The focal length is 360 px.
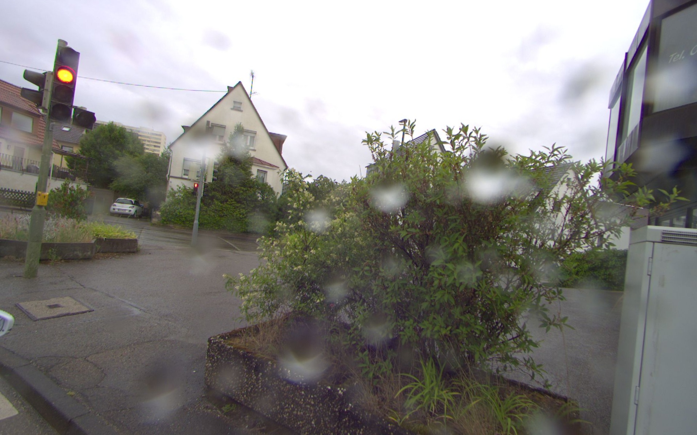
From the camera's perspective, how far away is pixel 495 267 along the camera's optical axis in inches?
90.8

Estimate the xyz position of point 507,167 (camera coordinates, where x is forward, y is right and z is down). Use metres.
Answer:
(2.37, 1.04, -0.38)

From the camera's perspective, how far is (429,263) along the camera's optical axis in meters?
2.47

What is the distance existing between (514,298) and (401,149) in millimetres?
1334

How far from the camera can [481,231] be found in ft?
6.39

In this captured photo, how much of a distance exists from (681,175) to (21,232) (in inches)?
546

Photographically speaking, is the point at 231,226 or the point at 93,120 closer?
the point at 93,120

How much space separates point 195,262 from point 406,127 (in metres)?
7.62

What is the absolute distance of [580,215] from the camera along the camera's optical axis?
7.19 ft

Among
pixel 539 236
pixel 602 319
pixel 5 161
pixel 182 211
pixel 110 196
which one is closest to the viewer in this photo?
pixel 539 236

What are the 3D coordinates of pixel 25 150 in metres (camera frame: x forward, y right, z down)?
(27.52, -24.96, -5.68)

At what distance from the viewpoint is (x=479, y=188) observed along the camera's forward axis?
6.55ft

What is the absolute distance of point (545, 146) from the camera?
260 centimetres

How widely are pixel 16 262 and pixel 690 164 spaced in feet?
42.7

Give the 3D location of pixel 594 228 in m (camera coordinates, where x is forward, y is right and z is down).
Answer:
(2.09, 1.42, 0.01)

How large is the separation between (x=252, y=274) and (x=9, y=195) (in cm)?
2237

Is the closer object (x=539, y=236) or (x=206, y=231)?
(x=539, y=236)

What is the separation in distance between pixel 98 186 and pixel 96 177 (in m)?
1.70

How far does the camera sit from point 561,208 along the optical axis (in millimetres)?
2521

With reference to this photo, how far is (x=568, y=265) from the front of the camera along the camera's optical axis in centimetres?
226

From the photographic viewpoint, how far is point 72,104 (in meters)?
5.37

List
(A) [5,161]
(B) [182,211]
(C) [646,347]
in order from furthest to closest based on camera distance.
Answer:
(A) [5,161] > (B) [182,211] > (C) [646,347]

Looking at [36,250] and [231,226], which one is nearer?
[36,250]
